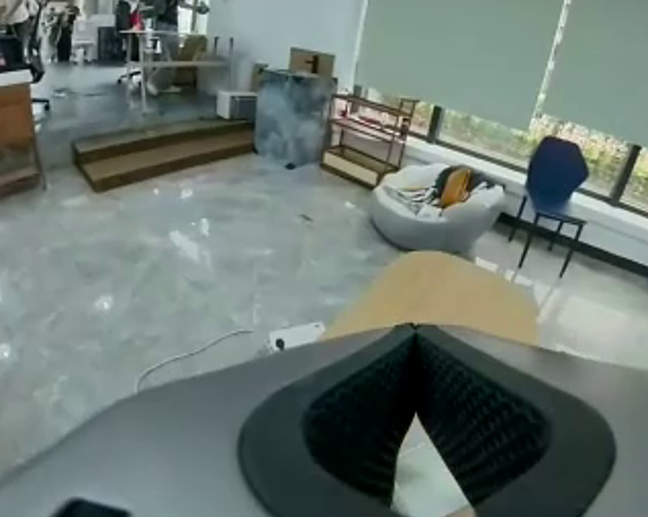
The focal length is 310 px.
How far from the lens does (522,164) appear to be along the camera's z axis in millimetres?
2152

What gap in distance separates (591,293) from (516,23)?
82.80 inches

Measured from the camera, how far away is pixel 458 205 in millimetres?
1702

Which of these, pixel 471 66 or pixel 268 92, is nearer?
pixel 471 66

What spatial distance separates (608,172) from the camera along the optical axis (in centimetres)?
170.4

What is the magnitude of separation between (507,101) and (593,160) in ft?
2.893

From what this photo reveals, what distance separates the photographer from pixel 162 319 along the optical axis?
1368 millimetres

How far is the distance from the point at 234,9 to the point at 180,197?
2732 millimetres

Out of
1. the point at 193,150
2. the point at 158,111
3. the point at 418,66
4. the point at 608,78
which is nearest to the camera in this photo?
the point at 608,78

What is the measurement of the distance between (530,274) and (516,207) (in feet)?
2.166

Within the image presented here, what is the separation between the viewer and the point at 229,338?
4.366 feet

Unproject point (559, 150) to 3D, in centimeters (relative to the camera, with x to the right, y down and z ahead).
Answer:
(160.3, -69.2, 161.7)

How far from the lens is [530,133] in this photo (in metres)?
1.974

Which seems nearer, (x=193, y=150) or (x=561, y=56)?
(x=561, y=56)

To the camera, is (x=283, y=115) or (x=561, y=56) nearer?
(x=561, y=56)

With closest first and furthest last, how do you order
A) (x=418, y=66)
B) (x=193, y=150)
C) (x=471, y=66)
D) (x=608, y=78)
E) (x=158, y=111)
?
1. (x=608, y=78)
2. (x=471, y=66)
3. (x=418, y=66)
4. (x=193, y=150)
5. (x=158, y=111)

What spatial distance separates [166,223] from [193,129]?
1.254 metres

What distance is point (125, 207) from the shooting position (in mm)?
1987

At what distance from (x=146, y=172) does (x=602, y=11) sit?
3.664 metres

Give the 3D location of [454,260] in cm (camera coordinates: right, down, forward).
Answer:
(46.5, 2.1, 105.7)

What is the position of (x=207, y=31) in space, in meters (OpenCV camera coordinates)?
(-1.794, -2.946, 3.549)

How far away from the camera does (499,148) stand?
2.212 m

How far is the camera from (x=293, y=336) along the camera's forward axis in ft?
4.260
